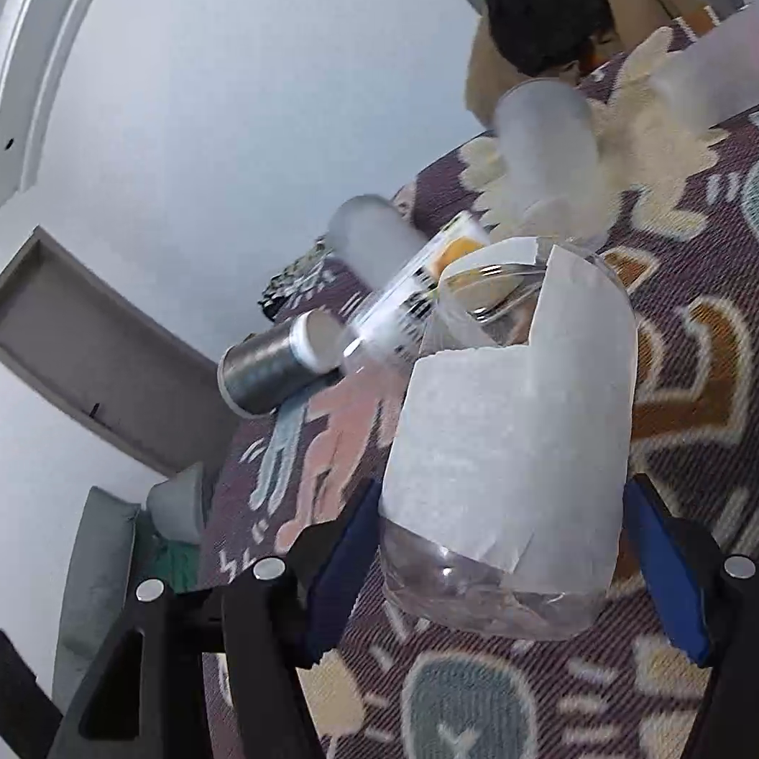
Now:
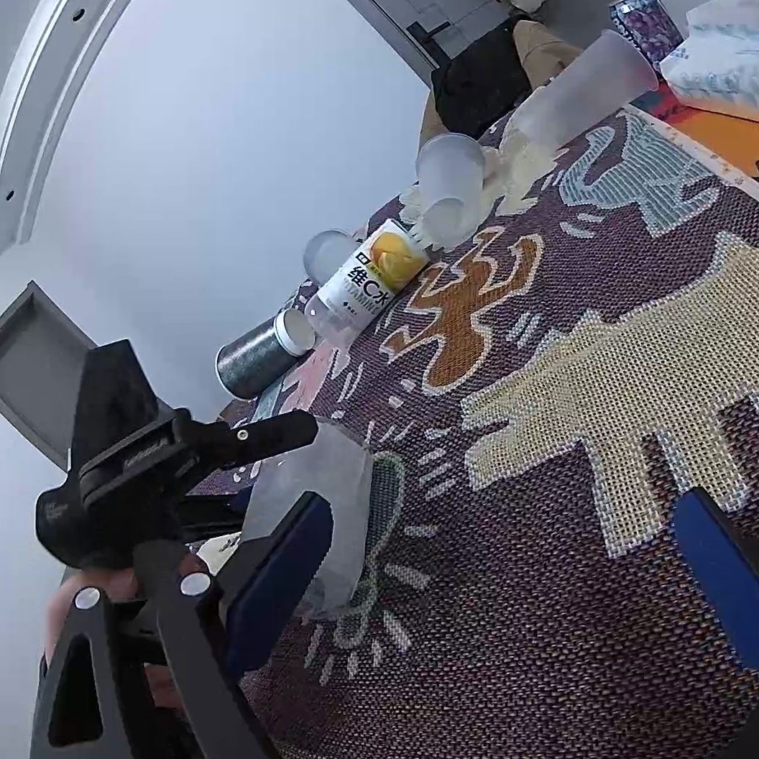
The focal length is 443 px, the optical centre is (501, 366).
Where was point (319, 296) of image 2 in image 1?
[360, 331]
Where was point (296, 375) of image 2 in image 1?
[324, 401]
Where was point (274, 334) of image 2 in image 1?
[291, 345]
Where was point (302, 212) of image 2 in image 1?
[327, 140]
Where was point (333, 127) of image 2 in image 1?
[363, 49]
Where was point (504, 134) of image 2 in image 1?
[617, 85]
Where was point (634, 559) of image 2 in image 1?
out of view
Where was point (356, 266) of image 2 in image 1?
[415, 291]
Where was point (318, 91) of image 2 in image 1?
[346, 11]
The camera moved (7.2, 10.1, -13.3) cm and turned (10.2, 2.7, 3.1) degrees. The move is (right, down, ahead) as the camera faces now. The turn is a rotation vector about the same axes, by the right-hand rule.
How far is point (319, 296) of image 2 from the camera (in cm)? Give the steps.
Match in image 1: (360, 331)
Lens distortion: too large to triangulate
Depth by eye ≈ 40.3 cm
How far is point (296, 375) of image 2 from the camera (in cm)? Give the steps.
Match in image 1: (324, 401)
Lens distortion: too large to triangulate
Depth by eye ≈ 50.1 cm
